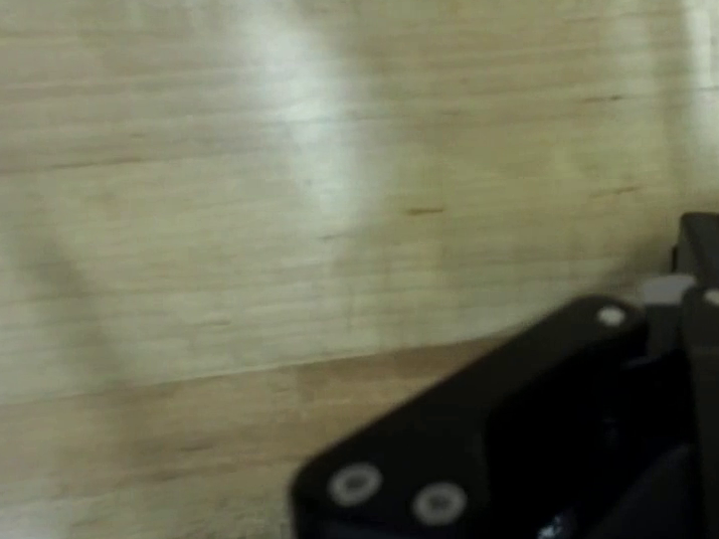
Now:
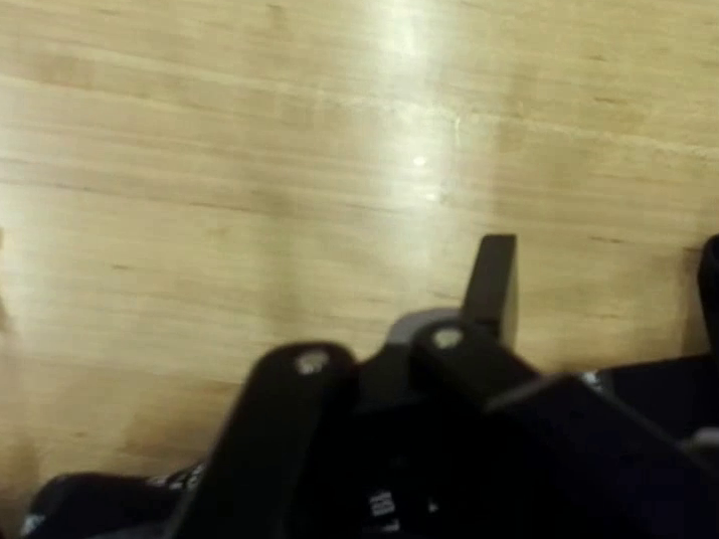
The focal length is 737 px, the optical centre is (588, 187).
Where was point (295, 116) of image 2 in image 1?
[162, 20]
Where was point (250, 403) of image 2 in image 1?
on the gripper
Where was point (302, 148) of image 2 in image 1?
[184, 62]
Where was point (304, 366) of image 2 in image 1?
on the gripper
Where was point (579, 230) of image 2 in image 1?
[569, 95]
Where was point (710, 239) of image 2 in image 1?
out of view
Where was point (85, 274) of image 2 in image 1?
out of view
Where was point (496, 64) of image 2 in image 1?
out of view
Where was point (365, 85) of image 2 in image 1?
out of view
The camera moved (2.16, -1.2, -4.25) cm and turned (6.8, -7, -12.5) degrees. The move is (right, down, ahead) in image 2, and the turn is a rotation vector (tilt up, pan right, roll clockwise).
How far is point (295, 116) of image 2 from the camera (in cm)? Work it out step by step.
In image 1: (162, 20)
Lens distortion: small
With the camera's turn undone = (162, 20) rotated by (-6.8, 7, 12.5) degrees = (315, 45)
Shift in y = 45 - 116 = -71 px
Pixels from centre = 45 - 187 = -142 px
Depth = (focal length × move down - pixels from centre × move ahead) / shift = (737 × (-1.2) - (-142) × (-4.25)) / (-71) = (-884.4 - 603.5) / (-71) = -1487.9 / (-71) = 21.0 cm
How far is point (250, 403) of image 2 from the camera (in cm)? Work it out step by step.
In image 1: it moves with the camera, so can't triangulate
Depth ≈ 9.7 cm
